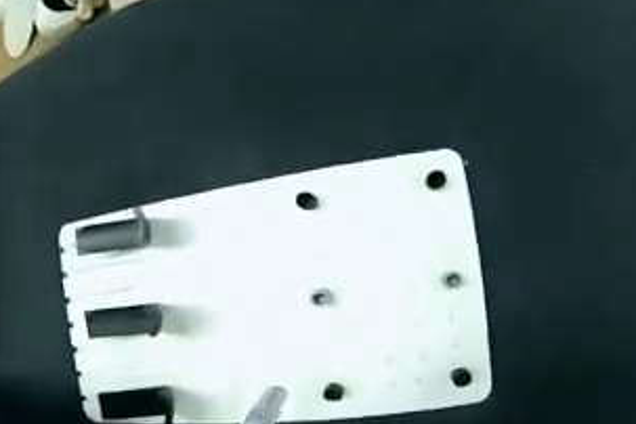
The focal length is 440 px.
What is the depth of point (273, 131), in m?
0.288
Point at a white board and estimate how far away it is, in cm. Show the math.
Pixel: (353, 290)
Edge pixels: (258, 184), (294, 421)
Span in the image = √((294 − 258)² + (421 − 184)²) = 240 px
Real span ≈ 15.6 cm
Depth = focal length × real span ÷ span in the image = 440 × 15.6 ÷ 240 = 28.6 cm
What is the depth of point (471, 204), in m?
0.254
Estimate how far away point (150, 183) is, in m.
0.313
